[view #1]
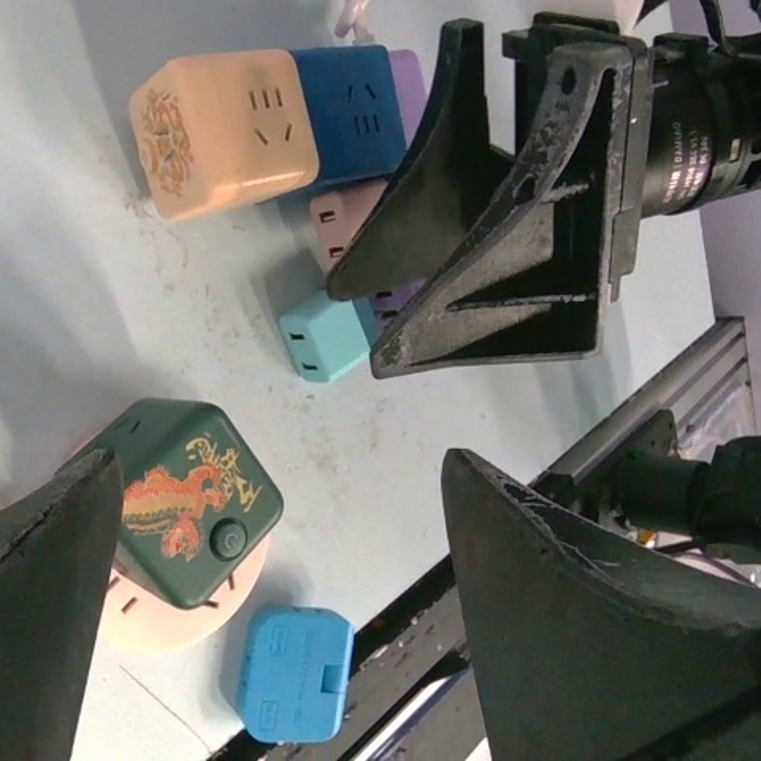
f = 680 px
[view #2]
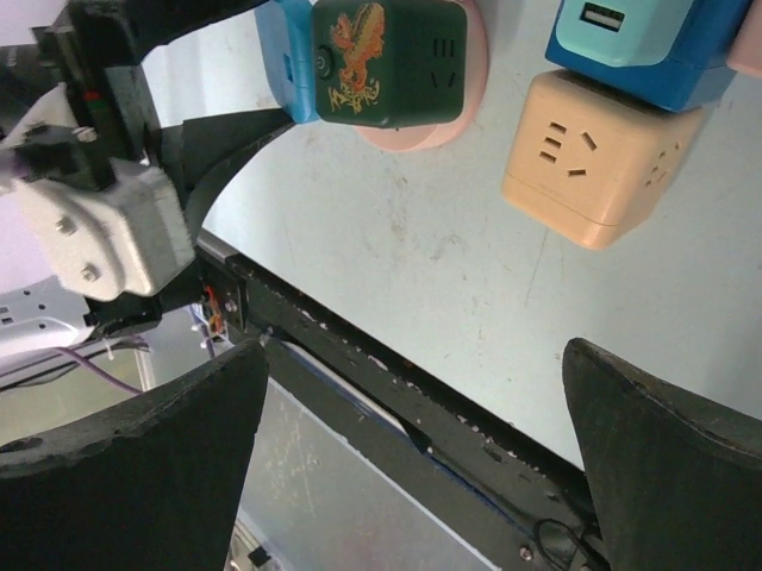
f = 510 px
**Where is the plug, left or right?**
right

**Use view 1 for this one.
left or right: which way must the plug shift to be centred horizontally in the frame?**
right

